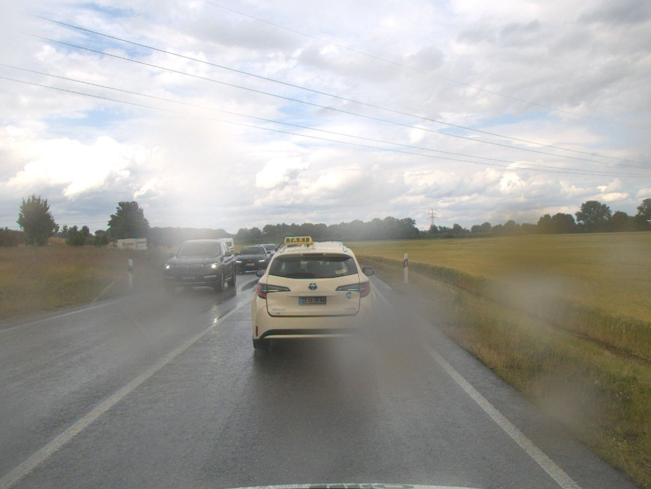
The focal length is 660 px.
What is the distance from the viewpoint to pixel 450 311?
13082 millimetres

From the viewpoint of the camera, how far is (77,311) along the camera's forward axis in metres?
15.1

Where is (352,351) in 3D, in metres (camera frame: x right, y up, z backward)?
(0.38, -1.40, -9.05)

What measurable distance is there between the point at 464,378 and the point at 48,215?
2569 inches

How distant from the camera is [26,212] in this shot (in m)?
64.5

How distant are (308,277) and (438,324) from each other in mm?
4017

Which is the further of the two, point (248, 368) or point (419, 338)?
point (419, 338)

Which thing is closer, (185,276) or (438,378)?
(438,378)

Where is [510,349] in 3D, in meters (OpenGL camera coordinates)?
(2.57, -1.38, -9.13)

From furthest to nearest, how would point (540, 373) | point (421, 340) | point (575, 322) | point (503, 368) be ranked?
1. point (575, 322)
2. point (421, 340)
3. point (503, 368)
4. point (540, 373)

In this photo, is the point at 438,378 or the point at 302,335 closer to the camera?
the point at 438,378

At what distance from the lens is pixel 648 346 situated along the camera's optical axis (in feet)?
40.5

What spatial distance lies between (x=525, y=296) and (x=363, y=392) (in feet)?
43.4

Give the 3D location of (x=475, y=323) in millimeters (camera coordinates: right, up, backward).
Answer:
(2529, -1268, -11068)

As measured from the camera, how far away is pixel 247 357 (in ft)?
28.5

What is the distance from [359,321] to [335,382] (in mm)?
784

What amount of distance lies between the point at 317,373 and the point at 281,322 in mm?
825

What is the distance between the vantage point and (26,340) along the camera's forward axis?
34.7 ft

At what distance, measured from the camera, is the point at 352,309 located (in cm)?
835

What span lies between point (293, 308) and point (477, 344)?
2790 mm

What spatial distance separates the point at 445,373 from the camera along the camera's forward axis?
766 cm

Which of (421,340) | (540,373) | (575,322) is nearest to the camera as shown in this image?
(540,373)

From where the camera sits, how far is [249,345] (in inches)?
373
